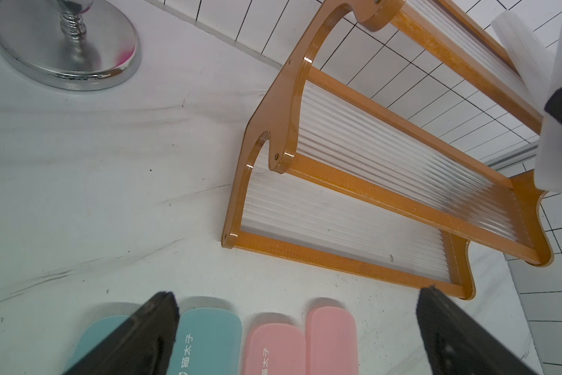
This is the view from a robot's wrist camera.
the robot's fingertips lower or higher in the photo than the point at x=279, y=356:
higher
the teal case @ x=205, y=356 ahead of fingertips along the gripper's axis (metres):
0.083
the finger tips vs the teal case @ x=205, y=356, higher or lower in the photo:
higher
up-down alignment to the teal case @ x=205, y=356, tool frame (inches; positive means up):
-7.9
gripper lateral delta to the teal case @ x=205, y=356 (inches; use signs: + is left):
+3.3
